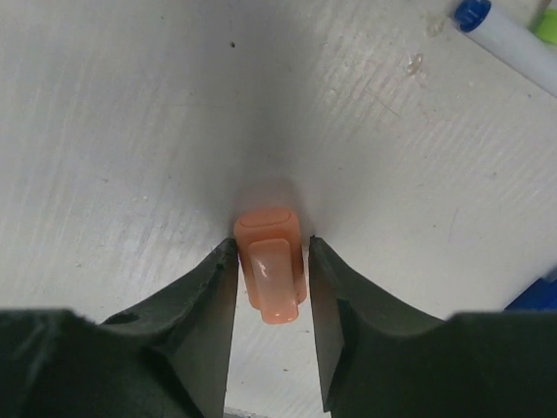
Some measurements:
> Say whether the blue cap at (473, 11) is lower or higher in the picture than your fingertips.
Higher
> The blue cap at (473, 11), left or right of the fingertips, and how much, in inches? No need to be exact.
2 inches to the right
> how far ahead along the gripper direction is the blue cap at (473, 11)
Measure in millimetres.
28 millimetres
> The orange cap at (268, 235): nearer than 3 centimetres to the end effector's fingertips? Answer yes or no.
Yes
